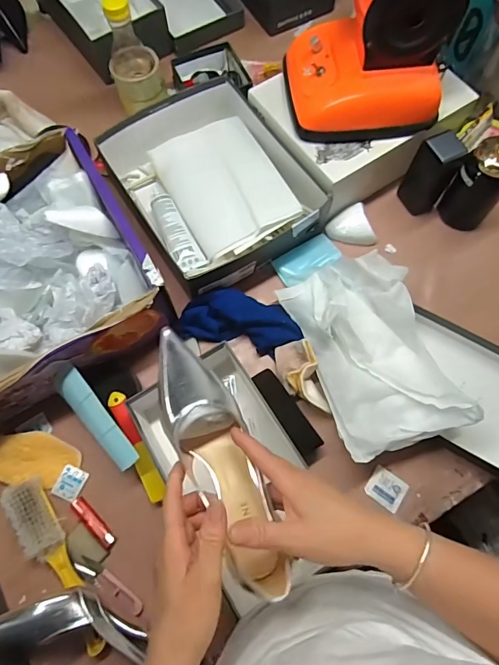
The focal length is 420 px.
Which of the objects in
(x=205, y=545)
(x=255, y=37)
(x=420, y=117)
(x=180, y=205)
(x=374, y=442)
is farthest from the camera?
(x=255, y=37)

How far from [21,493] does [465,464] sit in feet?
1.977

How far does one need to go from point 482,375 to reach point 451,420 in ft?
0.476

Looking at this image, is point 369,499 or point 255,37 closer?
point 369,499

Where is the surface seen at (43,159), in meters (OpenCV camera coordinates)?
(-0.301, -0.253, 0.614)

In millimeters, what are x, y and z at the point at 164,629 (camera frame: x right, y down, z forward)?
(-63, 221, 314)

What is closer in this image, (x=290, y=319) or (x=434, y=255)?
(x=290, y=319)

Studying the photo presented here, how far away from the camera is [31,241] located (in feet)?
1.938

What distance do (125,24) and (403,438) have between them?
0.751 meters

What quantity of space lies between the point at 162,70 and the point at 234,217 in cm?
34.7

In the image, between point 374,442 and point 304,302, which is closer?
point 374,442

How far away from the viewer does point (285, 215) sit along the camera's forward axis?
2.191 feet

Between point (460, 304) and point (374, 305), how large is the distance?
180mm

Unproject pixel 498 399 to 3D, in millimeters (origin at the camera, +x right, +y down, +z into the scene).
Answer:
(370, 99, 627)

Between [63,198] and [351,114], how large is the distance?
43.3 cm

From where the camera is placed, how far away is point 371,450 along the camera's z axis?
0.545 meters

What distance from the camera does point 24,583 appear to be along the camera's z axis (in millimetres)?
550

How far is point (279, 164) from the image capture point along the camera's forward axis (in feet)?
2.268

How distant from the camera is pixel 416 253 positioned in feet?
2.346

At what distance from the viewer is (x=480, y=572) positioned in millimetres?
325

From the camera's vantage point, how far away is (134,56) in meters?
0.721

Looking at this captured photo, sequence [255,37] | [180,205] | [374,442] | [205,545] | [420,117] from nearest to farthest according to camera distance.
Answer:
[205,545], [374,442], [420,117], [180,205], [255,37]

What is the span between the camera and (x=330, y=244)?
693 millimetres
